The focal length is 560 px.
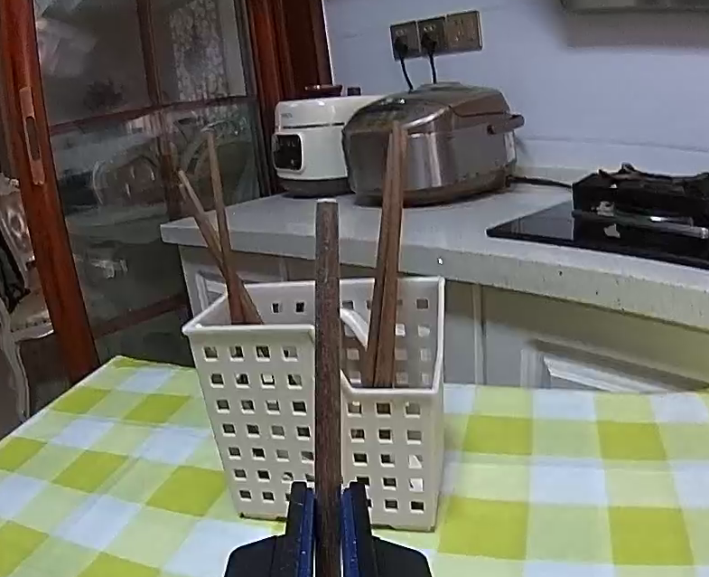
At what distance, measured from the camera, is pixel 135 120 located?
1.270m

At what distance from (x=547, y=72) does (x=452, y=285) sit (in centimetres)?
66.5

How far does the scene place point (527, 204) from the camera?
3.016 feet

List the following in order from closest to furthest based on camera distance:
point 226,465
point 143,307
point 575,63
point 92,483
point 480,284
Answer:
1. point 226,465
2. point 92,483
3. point 480,284
4. point 575,63
5. point 143,307

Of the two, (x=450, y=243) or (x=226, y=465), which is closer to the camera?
(x=226, y=465)

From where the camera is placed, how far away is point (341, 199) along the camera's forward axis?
1.183 meters

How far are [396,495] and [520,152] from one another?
1.027m

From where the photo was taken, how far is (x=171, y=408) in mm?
539

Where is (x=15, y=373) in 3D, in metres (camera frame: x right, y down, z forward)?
(-1.442, 0.320, 2.050)

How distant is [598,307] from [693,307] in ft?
0.374

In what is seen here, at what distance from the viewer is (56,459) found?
0.457 meters

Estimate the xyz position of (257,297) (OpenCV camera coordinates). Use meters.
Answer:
(-0.068, 0.006, 0.393)

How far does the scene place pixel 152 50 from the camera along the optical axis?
4.170 feet

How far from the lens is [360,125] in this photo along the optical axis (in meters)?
0.985

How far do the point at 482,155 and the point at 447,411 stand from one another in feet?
2.081

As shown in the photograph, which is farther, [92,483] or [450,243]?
[450,243]

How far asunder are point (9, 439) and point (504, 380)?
0.598m

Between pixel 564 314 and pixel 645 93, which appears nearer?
pixel 564 314

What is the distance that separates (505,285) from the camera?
0.623 m

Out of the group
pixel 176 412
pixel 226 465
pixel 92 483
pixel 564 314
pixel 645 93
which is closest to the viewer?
pixel 226 465

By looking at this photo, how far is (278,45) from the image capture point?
1481 mm

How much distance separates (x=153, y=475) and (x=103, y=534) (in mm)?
80

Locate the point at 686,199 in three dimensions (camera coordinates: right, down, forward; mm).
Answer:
(447, -134, 654)
